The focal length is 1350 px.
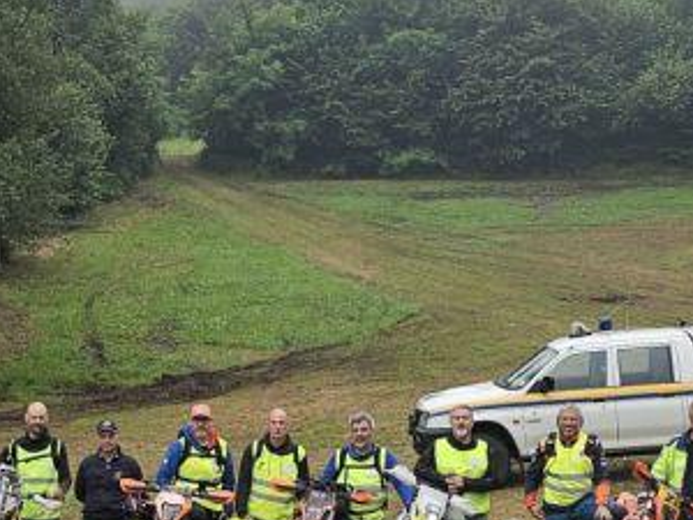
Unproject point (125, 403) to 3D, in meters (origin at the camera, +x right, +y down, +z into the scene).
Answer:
(-4.45, 2.88, 26.86)

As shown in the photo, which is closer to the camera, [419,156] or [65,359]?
[65,359]

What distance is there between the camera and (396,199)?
60342 mm

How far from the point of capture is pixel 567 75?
71.2 meters

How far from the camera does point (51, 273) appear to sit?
4129 centimetres

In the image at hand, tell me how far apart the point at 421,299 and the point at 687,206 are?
72.8ft

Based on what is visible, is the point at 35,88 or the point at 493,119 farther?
the point at 493,119

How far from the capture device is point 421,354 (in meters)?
29.4

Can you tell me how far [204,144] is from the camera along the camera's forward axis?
76095 mm

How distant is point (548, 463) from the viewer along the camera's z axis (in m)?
12.8

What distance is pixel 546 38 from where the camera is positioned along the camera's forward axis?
7306 centimetres

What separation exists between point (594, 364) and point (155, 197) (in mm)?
40429

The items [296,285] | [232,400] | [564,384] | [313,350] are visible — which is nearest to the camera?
[564,384]

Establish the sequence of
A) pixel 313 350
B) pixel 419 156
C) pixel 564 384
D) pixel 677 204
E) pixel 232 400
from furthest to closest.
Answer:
pixel 419 156 → pixel 677 204 → pixel 313 350 → pixel 232 400 → pixel 564 384

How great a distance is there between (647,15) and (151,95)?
98.3 feet

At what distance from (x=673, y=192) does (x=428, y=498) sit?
159ft

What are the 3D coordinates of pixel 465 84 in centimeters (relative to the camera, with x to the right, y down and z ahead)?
(603, -901, 7172)

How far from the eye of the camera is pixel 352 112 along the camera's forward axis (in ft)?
236

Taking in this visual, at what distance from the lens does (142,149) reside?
5974 cm

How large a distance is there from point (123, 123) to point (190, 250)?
1604 cm

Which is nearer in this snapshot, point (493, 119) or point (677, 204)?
point (677, 204)

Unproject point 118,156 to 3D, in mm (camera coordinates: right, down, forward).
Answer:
(-9865, -4488, 58280)

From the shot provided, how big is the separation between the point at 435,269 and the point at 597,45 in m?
36.7
